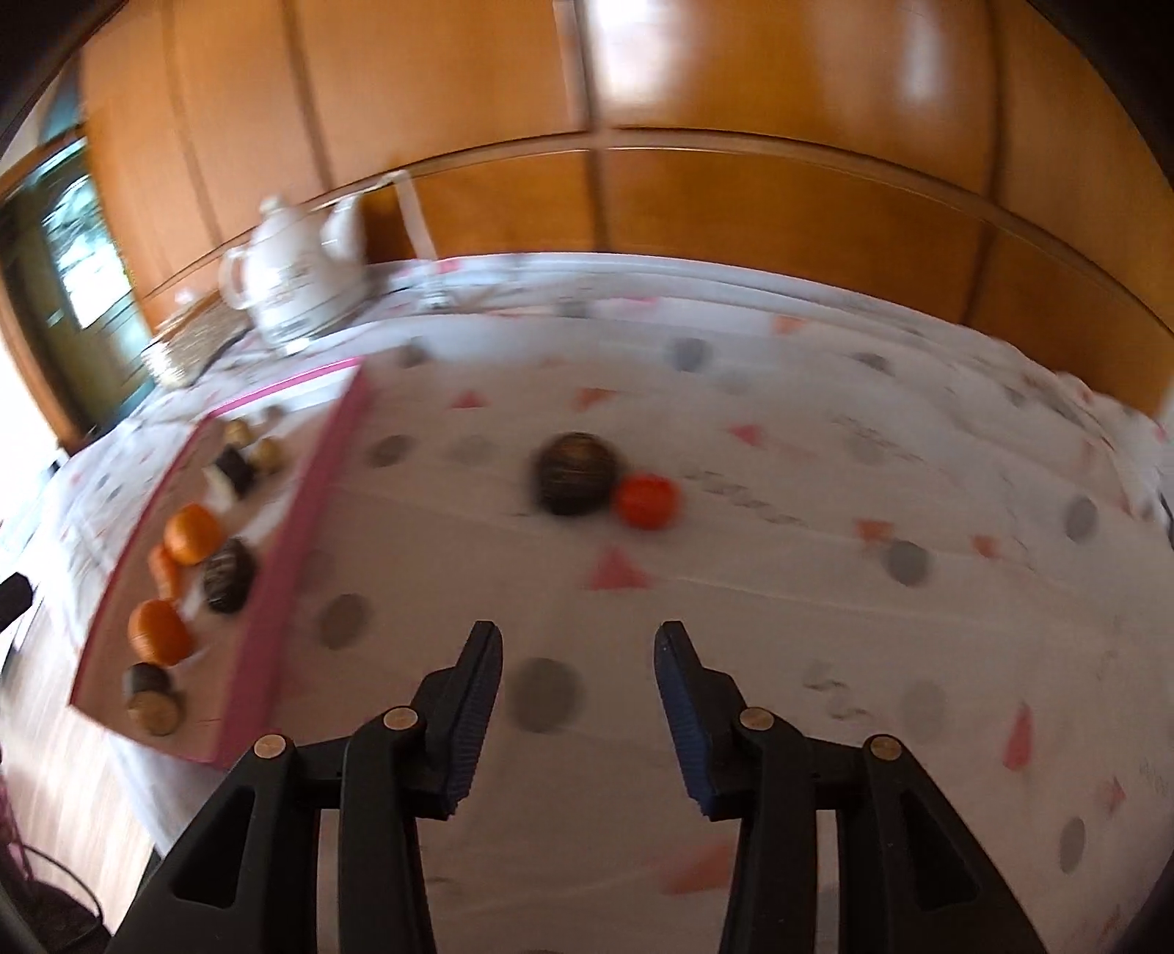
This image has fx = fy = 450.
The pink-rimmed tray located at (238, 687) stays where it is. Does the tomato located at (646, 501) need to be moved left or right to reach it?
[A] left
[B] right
A
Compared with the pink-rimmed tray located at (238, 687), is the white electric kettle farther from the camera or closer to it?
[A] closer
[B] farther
B
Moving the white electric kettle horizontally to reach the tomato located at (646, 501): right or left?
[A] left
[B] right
B
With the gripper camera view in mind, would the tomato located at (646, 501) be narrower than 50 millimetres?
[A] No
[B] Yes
B
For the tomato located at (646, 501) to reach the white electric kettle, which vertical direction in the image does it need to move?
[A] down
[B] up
B
